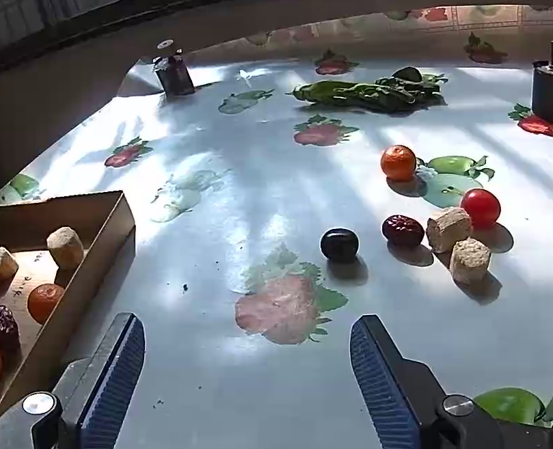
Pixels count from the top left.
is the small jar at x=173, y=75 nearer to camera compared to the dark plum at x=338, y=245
no
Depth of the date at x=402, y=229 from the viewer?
Roughly 29.5cm.
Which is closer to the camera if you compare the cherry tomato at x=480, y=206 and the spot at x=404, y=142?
Going with the cherry tomato at x=480, y=206.
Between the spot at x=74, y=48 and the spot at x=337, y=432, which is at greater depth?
The spot at x=74, y=48 is the farther one.
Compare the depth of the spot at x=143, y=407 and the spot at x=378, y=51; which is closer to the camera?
The spot at x=143, y=407 is nearer.
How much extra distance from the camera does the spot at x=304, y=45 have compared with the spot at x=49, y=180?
18.9cm, approximately.
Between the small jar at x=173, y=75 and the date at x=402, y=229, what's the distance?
About 58.7cm apart.
